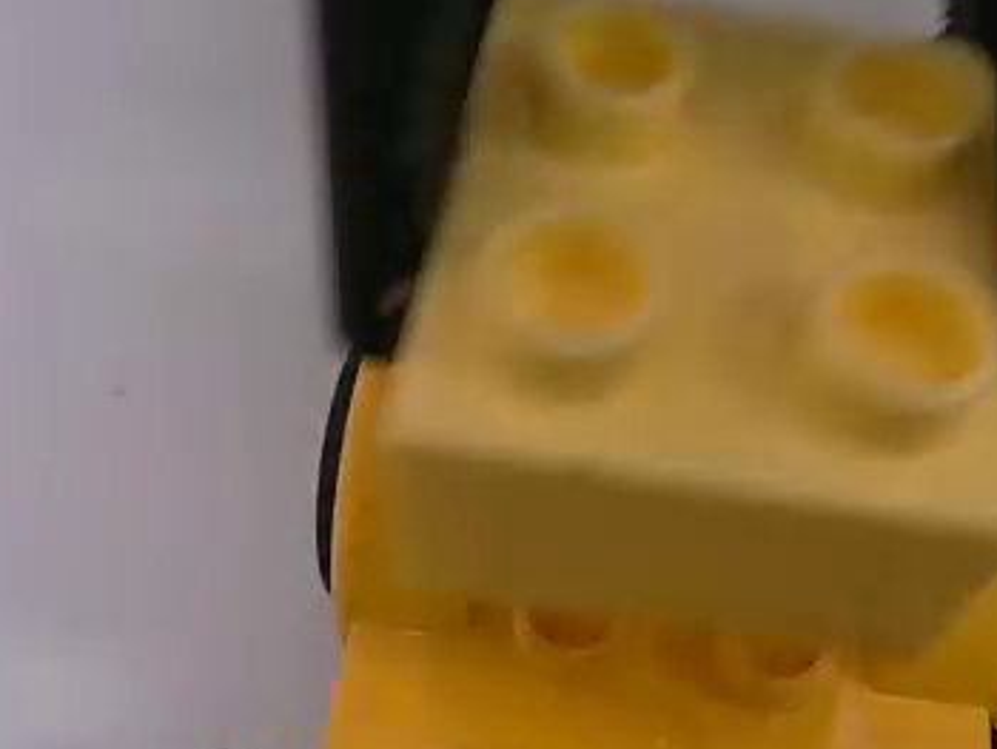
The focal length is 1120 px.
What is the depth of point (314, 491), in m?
0.120
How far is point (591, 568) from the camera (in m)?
0.067
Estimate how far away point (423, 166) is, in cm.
6.0
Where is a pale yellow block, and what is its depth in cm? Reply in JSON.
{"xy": [713, 291], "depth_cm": 6.2}
